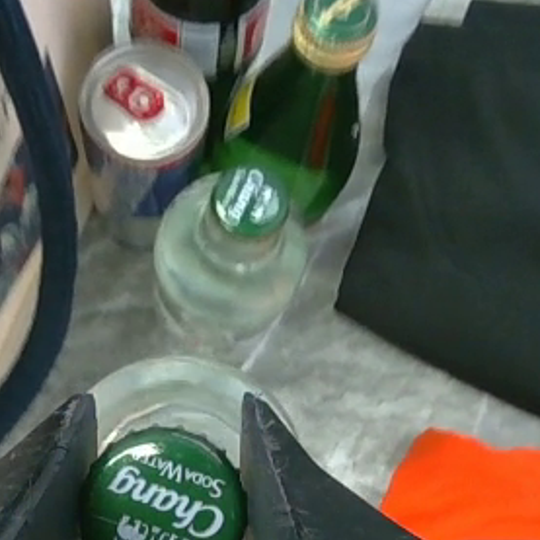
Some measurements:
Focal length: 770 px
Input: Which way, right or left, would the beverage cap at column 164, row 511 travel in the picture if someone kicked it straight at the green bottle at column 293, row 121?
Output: right
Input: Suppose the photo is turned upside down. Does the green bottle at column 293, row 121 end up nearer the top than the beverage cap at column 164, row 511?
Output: no
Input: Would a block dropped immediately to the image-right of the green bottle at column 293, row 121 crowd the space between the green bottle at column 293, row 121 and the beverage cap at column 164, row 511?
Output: no
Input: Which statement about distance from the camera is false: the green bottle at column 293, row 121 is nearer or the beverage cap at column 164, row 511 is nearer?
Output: the green bottle is nearer
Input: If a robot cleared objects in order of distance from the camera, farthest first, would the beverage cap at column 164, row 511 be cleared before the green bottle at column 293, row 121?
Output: no
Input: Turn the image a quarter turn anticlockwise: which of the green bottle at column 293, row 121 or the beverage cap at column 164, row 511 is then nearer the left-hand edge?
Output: the green bottle
